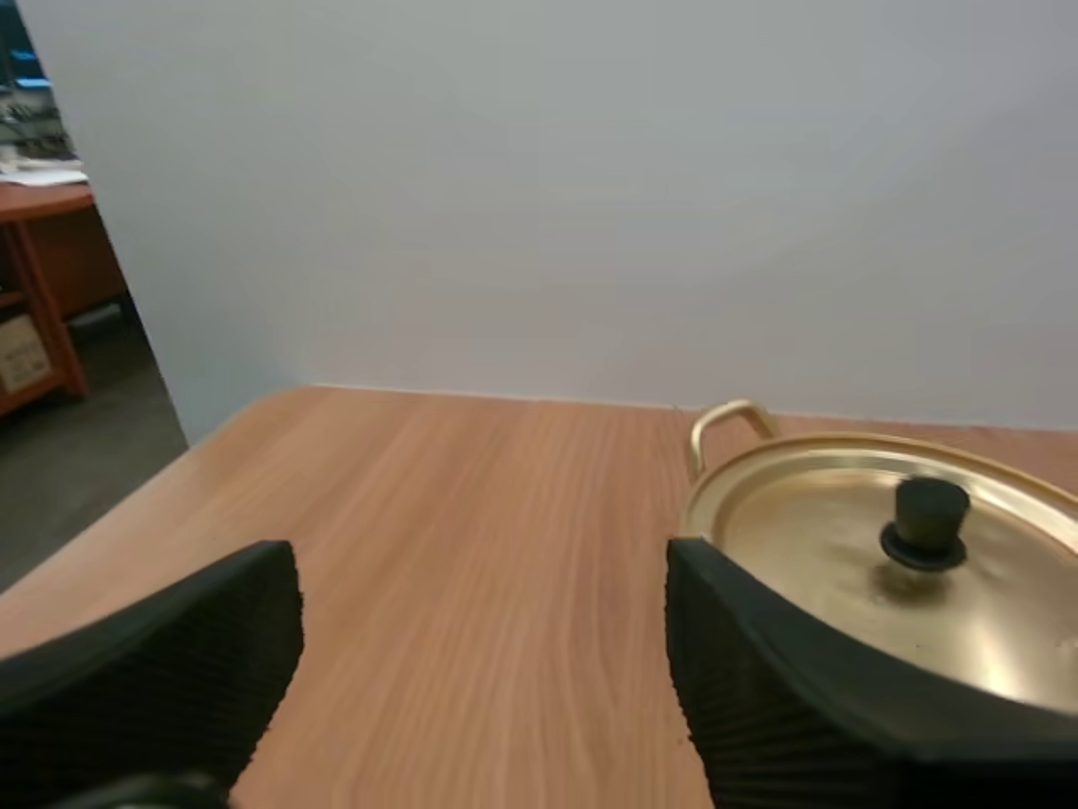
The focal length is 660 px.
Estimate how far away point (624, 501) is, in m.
0.40
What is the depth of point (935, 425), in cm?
46.3
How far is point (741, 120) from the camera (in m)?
0.40
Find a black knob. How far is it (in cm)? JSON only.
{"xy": [927, 521], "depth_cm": 21.8}
